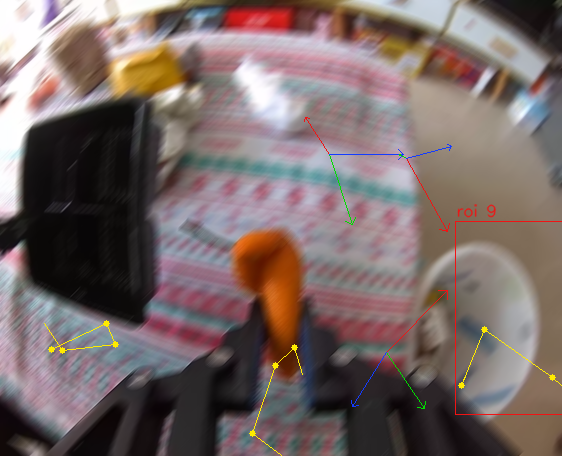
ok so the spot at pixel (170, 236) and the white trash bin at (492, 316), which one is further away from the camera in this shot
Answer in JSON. {"value": "white trash bin at (492, 316)"}
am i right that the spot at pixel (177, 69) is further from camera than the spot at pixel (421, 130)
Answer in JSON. {"value": false}
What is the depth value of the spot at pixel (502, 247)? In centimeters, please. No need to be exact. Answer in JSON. {"value_cm": 54}
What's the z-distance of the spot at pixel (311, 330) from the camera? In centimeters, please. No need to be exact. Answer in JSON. {"value_cm": 8}
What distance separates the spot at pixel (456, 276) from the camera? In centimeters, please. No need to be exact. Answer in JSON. {"value_cm": 27}
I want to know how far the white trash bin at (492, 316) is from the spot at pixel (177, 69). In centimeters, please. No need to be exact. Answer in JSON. {"value_cm": 49}
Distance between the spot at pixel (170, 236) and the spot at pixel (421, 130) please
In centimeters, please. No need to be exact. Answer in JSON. {"value_cm": 77}
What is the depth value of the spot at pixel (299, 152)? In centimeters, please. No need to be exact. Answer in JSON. {"value_cm": 23}
